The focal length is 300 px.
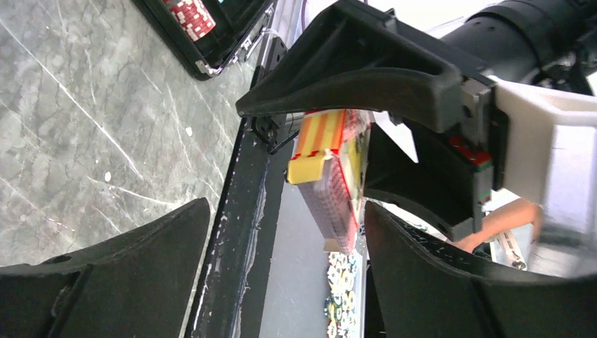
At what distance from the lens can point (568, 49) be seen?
13.2 cm

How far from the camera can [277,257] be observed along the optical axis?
0.468 metres

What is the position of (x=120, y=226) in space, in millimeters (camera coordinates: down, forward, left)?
(49, 267, 158)

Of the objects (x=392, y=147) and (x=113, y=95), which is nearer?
(x=392, y=147)

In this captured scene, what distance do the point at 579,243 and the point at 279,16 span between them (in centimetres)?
58.1

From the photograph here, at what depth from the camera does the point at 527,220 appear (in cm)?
83.7

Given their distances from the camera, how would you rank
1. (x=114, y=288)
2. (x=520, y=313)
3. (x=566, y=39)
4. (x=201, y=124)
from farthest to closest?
(x=201, y=124), (x=566, y=39), (x=114, y=288), (x=520, y=313)

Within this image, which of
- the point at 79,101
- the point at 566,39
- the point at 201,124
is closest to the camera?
the point at 566,39

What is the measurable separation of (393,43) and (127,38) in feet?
0.911

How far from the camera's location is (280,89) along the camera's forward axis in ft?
0.528

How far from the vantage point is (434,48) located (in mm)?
130

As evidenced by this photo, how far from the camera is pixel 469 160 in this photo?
0.130 m

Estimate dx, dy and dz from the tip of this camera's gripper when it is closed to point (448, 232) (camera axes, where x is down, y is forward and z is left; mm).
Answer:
(15, 12, -86)

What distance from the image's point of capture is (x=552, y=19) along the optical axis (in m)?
0.132

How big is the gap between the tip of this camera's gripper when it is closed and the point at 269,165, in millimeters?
326

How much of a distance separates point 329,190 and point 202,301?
0.282 metres

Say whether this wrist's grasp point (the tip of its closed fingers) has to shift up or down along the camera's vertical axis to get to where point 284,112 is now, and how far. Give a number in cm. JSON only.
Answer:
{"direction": "up", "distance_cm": 4.8}

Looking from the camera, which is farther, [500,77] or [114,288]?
[500,77]

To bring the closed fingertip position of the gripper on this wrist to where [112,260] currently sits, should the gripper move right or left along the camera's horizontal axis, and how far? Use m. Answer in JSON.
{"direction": "left", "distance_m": 0.040}

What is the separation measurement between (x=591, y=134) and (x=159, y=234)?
0.130 m

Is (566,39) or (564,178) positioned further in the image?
(566,39)

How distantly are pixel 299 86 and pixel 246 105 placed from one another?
0.110 feet

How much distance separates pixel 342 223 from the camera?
0.456 feet

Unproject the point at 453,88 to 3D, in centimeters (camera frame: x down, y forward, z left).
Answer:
(-2.6, 9.7, -5.0)

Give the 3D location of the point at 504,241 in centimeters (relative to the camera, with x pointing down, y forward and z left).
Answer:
(20.3, 86.9, -59.7)

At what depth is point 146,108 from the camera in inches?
11.92

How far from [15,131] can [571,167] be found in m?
0.303
